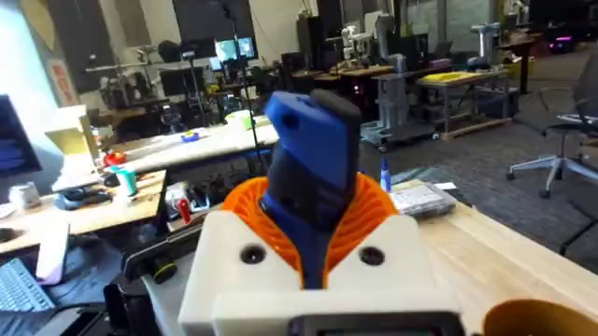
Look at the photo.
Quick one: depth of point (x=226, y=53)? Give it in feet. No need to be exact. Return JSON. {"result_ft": 19}
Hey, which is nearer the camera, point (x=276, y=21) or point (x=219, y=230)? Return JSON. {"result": "point (x=219, y=230)"}
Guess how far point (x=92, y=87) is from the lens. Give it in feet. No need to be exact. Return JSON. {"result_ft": 15}
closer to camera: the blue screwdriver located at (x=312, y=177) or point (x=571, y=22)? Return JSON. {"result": "blue screwdriver located at (x=312, y=177)"}
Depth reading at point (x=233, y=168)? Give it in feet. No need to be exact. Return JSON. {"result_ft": 11}
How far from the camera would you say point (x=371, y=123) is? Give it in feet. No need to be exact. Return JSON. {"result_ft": 17}
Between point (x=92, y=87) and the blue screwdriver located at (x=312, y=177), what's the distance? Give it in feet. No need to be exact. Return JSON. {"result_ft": 18}
